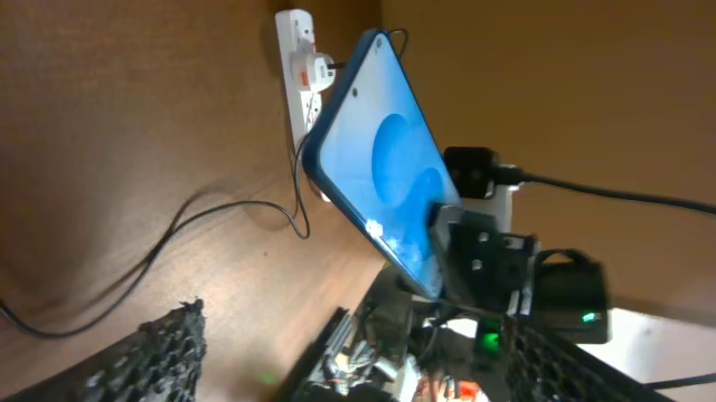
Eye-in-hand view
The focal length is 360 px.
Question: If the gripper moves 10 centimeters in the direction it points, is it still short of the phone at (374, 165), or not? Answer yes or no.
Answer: no

